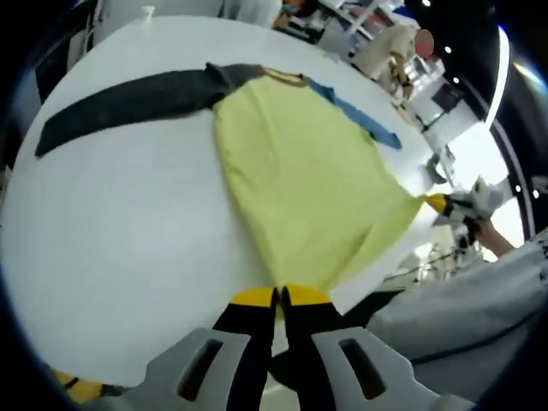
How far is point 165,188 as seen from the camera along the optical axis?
156mm

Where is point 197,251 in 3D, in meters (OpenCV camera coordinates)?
(-0.070, 0.038, 0.143)

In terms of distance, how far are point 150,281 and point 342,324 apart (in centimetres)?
13.8

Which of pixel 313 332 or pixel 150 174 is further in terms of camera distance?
pixel 150 174

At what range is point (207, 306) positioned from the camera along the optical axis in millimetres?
122

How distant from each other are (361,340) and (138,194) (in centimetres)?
19.8

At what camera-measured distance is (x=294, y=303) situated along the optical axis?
3.49 inches

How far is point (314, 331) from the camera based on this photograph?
0.063m

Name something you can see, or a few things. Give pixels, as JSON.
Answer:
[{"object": "yellow shirt", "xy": [308, 188]}]

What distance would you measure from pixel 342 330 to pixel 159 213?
16.4 cm

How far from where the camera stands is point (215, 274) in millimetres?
141

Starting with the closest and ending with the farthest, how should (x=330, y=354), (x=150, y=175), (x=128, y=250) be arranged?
(x=330, y=354) < (x=128, y=250) < (x=150, y=175)

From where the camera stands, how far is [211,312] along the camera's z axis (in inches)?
4.76

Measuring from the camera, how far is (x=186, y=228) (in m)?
0.148

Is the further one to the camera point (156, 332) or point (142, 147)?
point (142, 147)

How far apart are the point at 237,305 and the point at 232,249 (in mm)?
78

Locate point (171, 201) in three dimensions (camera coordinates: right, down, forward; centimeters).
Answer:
(-10.2, -0.5, 15.3)

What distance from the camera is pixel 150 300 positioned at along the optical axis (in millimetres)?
101
